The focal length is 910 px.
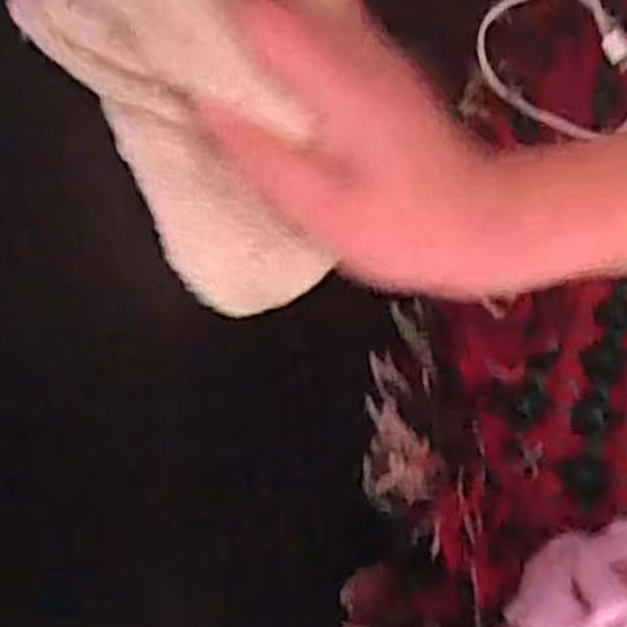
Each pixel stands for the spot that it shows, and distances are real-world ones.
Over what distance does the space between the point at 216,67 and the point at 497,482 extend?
25.1cm

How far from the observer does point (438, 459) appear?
43.0cm

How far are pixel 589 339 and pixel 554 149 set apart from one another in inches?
7.17

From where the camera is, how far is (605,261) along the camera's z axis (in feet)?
1.06

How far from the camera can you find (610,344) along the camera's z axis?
48.7 centimetres

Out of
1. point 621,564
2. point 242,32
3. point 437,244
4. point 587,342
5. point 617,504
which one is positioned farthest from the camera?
point 587,342

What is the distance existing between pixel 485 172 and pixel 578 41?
31.4cm

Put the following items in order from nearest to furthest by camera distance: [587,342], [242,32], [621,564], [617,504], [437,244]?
1. [242,32]
2. [437,244]
3. [621,564]
4. [617,504]
5. [587,342]

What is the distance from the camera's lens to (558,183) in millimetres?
322

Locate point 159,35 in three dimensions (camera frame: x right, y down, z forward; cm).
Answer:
(-4.7, -8.5, 28.5)

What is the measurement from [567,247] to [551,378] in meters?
0.17

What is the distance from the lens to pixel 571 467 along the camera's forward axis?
1.480ft

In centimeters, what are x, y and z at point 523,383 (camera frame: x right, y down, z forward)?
(11.2, 3.7, 48.0)

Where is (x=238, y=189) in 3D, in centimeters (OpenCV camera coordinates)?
(-2.5, -4.2, 31.0)

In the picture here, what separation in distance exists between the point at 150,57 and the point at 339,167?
0.07 meters

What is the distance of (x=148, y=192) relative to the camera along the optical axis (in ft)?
1.01

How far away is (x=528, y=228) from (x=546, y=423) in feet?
0.57

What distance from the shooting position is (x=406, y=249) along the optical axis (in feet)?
1.04

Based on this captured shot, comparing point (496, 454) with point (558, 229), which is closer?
point (558, 229)

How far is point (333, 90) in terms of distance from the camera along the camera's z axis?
0.30m

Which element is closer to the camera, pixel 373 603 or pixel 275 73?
pixel 275 73

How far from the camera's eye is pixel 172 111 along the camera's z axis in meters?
0.30
